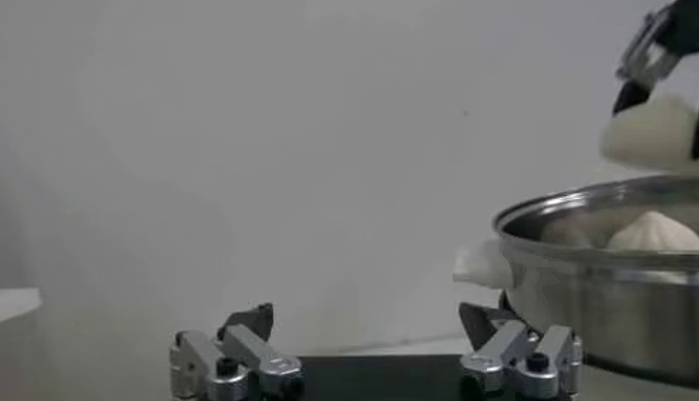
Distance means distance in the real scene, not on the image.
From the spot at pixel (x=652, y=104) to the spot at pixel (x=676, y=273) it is 16.6 cm.
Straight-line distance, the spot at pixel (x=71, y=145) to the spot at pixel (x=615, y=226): 73.6 cm.
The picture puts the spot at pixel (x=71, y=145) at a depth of 70.5 cm.
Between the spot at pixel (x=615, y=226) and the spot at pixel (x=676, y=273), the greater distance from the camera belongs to the spot at pixel (x=615, y=226).
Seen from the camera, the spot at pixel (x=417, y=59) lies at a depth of 65.5 cm.
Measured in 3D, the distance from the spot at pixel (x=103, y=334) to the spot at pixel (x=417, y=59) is 64.7 cm.
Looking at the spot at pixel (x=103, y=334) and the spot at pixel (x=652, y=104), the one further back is the spot at pixel (x=103, y=334).
